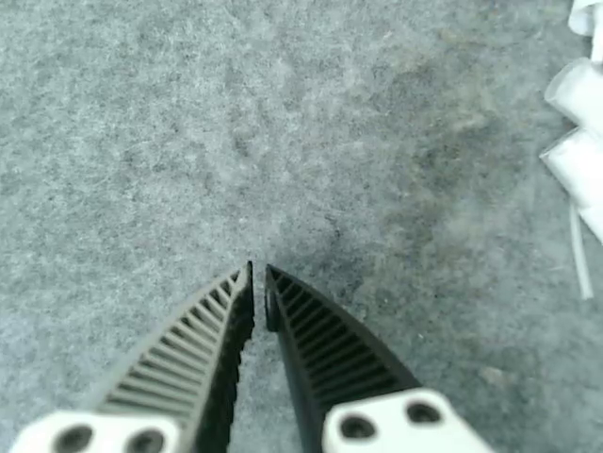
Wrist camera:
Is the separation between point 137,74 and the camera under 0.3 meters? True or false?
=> True
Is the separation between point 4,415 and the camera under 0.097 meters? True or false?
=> False
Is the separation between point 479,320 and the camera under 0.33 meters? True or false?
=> True
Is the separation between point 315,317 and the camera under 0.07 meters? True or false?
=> False
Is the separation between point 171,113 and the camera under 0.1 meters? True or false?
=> False
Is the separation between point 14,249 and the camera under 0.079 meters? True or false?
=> False
